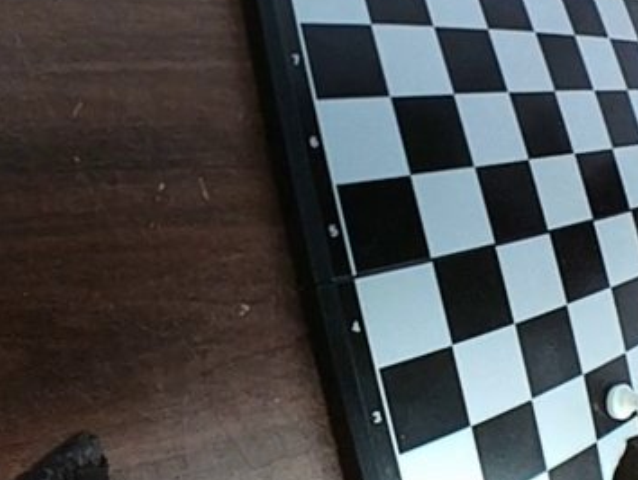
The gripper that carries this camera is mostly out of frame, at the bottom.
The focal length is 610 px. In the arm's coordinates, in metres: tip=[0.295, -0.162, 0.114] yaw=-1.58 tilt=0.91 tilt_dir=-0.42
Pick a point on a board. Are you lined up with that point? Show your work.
Board: pixel (510, 228)
Spot straight below the gripper: (215, 434)
Offset right in the image ≈ 0.111 m
Offset up in the image ≈ 0.080 m
Image right, in the arm's axes = (cos(yaw), sin(yaw)) = (cos(-1.58), sin(-1.58)) = (-0.009, -1.000)
Image up, in the arm's axes = (-sin(yaw), cos(yaw)) = (1.000, -0.009)
Move = offset right × image right + offset up × image up = 0.111 × (-0.009, -1.000) + 0.080 × (1.000, -0.009) = (0.079, -0.112) m
Goal = tip + move = (0.295, -0.162) + (0.079, -0.112) = (0.374, -0.274) m
Distance to move = √(0.079² + (-0.112)²) = 0.137 m
Lined up (within 0.02 m)? 0.137 ≥ 0.02, so no
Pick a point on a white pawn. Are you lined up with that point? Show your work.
White pawn: pixel (622, 399)
Spot straight below the gripper: (215, 434)
Offset right in the image ≈ 0.172 m
Offset up in the image ≈ 0.007 m
Image right, in the arm's axes = (cos(yaw), sin(yaw)) = (cos(-1.58), sin(-1.58)) = (-0.009, -1.000)
Image up, in the arm's axes = (-sin(yaw), cos(yaw)) = (1.000, -0.009)
Move = offset right × image right + offset up × image up = 0.172 × (-0.009, -1.000) + 0.007 × (1.000, -0.009) = (0.005, -0.172) m
Goal = tip + move = (0.295, -0.162) + (0.005, -0.172) = (0.300, -0.334) m
Distance to move = √(0.005² + (-0.172)²) = 0.172 m
Lined up (within 0.02 m)? 0.172 ≥ 0.02, so no
